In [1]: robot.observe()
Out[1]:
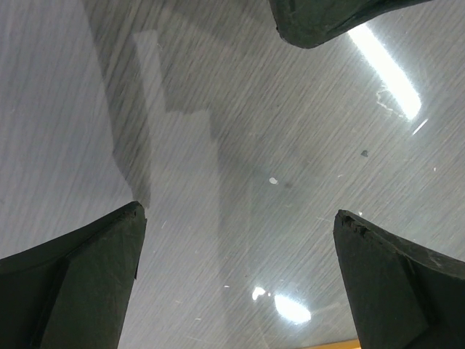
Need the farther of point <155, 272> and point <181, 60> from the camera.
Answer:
Point <155, 272>, I'd say.
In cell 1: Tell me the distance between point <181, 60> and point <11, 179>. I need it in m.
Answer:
About 0.094m apart.
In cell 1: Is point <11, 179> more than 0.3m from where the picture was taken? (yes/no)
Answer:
no
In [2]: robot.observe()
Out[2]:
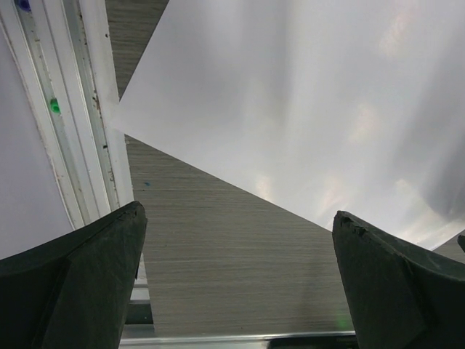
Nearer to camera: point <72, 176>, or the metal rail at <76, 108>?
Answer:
It looks like the metal rail at <76, 108> is nearer.
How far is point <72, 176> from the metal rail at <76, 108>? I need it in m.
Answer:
approx 0.066m
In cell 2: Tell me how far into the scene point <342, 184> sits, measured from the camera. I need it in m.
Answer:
Approximately 0.233m.
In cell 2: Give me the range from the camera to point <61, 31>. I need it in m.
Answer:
Maybe 0.170m.
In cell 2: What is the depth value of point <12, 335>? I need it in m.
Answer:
Estimated at 0.066m.
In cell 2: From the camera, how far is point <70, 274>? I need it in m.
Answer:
0.085m.
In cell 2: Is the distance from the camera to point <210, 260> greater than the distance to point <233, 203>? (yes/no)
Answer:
yes
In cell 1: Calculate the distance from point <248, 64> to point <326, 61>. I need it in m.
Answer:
0.035m or so.
